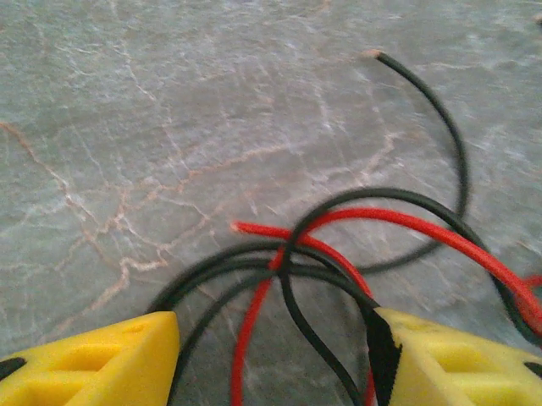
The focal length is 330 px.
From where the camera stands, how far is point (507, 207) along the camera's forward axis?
132mm

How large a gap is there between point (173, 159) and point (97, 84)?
3.8 centimetres

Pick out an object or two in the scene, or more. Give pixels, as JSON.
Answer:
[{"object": "cables", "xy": [288, 254]}]

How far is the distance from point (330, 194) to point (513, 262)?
0.253 feet

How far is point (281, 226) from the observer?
11.7 centimetres

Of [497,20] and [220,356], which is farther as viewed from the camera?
[497,20]

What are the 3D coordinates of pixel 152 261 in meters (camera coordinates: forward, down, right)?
(0.108, 0.019, -0.037)

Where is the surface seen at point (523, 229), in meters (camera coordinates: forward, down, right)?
(0.131, 0.010, 0.102)

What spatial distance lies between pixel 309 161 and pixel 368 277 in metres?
0.046

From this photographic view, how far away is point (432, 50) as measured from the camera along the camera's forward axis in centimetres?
13.9

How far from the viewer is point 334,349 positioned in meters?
0.112

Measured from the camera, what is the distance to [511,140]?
0.137 meters

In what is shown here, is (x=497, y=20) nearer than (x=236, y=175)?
No

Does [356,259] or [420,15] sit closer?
[356,259]

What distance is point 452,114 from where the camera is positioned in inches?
5.32

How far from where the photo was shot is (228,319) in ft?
0.357

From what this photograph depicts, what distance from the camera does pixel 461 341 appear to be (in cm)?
7.0

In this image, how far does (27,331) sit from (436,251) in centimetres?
13.9
